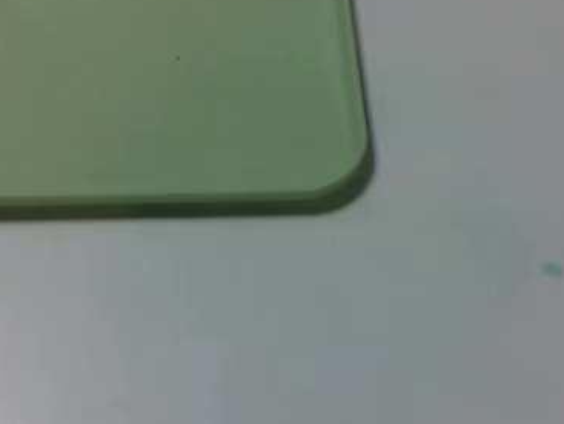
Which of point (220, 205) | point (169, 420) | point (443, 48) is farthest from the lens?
point (443, 48)

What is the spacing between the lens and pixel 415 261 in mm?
410

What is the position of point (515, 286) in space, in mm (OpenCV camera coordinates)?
(102, 33, 407)

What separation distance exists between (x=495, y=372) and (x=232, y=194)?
136 millimetres

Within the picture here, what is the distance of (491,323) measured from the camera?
15.62 inches

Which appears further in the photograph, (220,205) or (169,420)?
(220,205)

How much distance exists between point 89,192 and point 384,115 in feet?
0.476

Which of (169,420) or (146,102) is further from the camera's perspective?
(146,102)

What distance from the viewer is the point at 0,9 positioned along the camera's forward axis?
0.470 m

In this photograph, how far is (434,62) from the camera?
1.552ft

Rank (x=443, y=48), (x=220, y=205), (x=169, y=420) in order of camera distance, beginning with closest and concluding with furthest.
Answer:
(x=169, y=420), (x=220, y=205), (x=443, y=48)

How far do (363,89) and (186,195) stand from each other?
0.358 feet

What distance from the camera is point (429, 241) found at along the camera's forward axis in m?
0.417

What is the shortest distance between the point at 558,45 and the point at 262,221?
0.624 ft

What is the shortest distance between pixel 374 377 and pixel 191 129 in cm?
14.5

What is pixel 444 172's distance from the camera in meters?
0.437

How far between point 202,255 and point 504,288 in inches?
5.24

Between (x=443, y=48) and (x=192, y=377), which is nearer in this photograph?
(x=192, y=377)

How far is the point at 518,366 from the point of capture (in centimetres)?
38.7

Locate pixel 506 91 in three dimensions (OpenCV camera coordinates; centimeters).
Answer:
(11.2, -6.0, 46.6)

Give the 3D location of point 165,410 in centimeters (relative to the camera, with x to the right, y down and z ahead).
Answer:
(-4.6, 7.8, 36.8)

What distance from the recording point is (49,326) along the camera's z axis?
15.15 inches

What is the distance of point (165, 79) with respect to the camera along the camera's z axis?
45.3cm
